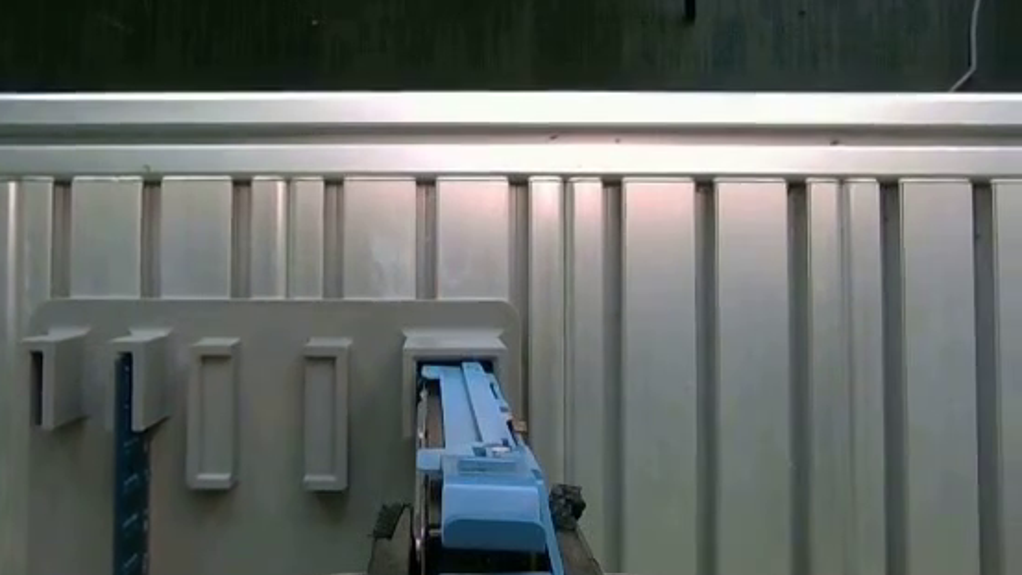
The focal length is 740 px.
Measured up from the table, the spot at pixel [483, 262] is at 0.0 in.
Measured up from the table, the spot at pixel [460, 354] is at 1.6 in.
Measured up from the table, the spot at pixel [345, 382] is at 0.6 in.
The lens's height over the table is 12.3 in.
